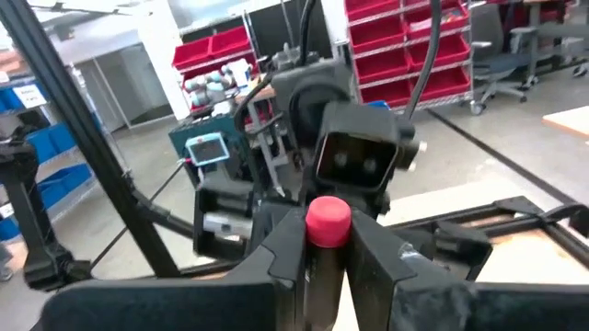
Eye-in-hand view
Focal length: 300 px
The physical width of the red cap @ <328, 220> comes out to 0.5 inches.
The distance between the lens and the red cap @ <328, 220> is 3.4 inches.
